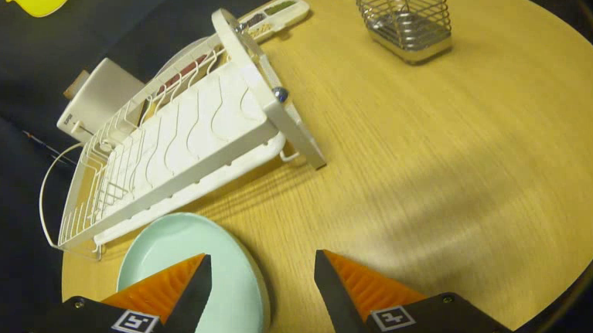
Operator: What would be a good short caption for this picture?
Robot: Gripper above a table with dishware
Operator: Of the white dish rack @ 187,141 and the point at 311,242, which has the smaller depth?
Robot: The point at 311,242
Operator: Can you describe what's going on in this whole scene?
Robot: A gripper with orange-and-black fingers is held over a light wooden table with a curved edge. On the table are a white dish rack, a pale mint-green plate and a metal wire basket. The area beyond the table is dark, with a bit of something yellow in the corner.
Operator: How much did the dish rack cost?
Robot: The photo gives no way to tell what the dish rack cost.
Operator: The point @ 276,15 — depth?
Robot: About 39.6 cm
